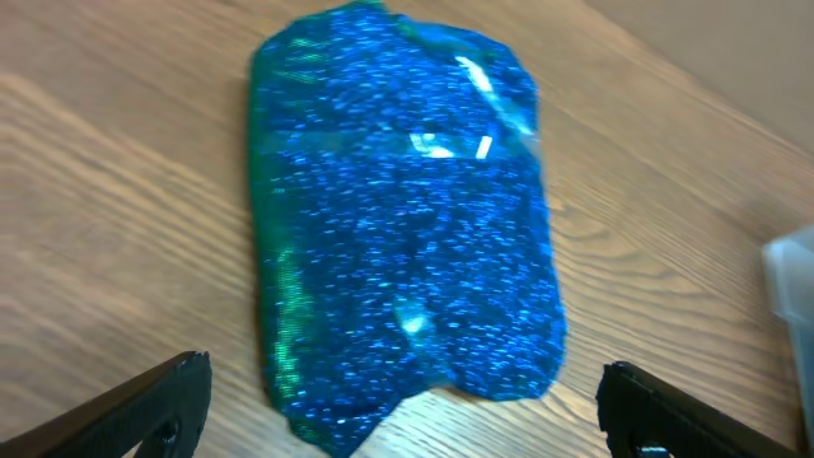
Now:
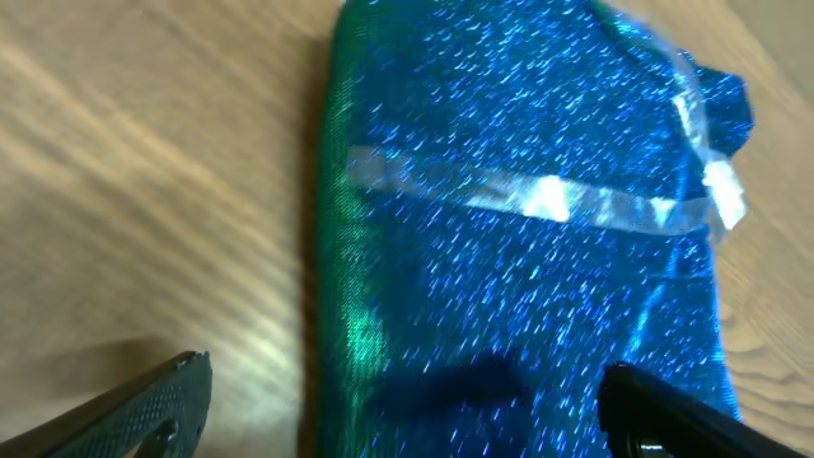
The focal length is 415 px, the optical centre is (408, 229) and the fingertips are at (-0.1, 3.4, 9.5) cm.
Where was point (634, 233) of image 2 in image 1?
[470, 160]
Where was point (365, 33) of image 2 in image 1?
[264, 68]
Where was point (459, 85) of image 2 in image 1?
[333, 90]
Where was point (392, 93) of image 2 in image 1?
[288, 99]
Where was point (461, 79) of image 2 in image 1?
[334, 86]
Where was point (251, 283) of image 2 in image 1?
[216, 226]
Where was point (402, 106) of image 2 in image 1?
[296, 105]
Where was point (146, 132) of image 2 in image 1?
[146, 148]
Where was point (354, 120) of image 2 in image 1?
[265, 116]
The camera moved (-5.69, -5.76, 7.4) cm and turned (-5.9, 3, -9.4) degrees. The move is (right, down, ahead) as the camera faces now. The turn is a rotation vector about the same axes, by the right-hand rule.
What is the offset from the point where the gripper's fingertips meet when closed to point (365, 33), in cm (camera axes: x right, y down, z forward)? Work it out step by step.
Match in image 1: (264, 68)
Lens distortion: small
Corrected for the turn = (264, 68) rotated by (5.9, -3, 9.4) degrees = (265, -12)
Disparity in x = 265 − 365 = -100 px
Pixels from centre = 265 − 408 = -143 px
Depth = (focal length × move right − pixels from centre × move ahead) ÷ disparity = (415 × (-5.69) − (-143) × 7.4) ÷ (-100) = (-2361.35 − (-1058.2)) ÷ (-100) = -1303.15 ÷ (-100) = 13.0 cm
Right of the camera = (x − centre x) × depth ÷ focal length = (365 − 408) × 13.0 ÷ 415 = -1.3 cm
Down from the camera = (y − centre y) × depth ÷ focal length = (33 − 229) × 13.0 ÷ 415 = -6.1 cm
From the fingertips = (right, down, depth) − fingertips = (-1.3, -6.1, 13.0) − (-0.1, 3.4, 9.5) = (-1.2, -9.5, 3.5) cm
Would closing now pinch that exact spot? no
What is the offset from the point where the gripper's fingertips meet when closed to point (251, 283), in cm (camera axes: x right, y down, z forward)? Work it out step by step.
Match in image 1: (216, 226)
Lens distortion: small
Corrected for the turn = (216, 226) rotated by (5.9, -3, 9.4) degrees = (194, 148)
Disparity in y = 148 − 283 = -135 px
Pixels from centre = 148 − 229 = -81 px
Depth = (focal length × move down − pixels from centre × move ahead) ÷ disparity = (415 × (-5.76) − (-81) × 7.4) ÷ (-135) = (-2390.4 − (-599.4)) ÷ (-135) = -1791 ÷ (-135) = 13.3 cm
Right of the camera = (x − centre x) × depth ÷ focal length = (251 − 408) × 13.3 ÷ 415 = -5.0 cm
Down from the camera = (y − centre y) × depth ÷ focal length = (283 − 229) × 13.3 ÷ 415 = 1.7 cm
From the fingertips = (right, down, depth) − fingertips = (-5.0, 1.7, 13.3) − (-0.1, 3.4, 9.5) = (-4.9, -1.7, 3.8) cm
Would closing now pinch that exact spot? no
